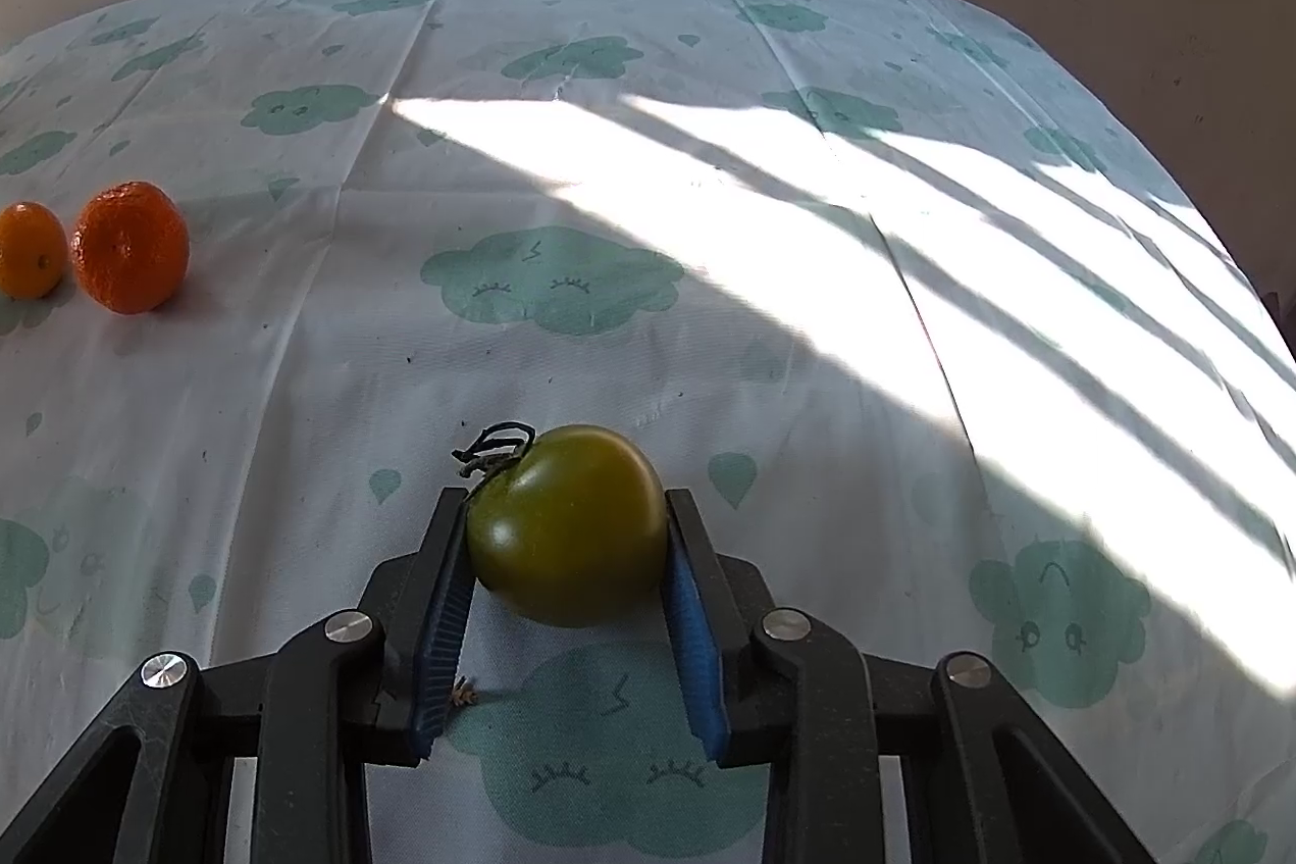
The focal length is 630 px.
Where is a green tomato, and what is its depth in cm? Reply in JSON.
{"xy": [569, 522], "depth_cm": 9.6}
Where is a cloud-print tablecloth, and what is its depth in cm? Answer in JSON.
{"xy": [671, 226], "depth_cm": 18.8}
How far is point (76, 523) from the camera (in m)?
0.12
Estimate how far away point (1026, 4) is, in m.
0.52
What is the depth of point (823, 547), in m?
0.12
